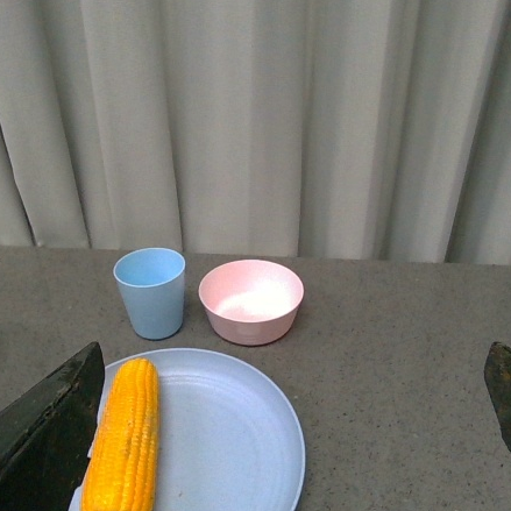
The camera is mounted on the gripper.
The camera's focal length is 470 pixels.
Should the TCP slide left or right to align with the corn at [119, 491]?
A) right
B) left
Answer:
B
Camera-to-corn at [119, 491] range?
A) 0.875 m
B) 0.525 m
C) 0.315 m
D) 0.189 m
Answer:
C
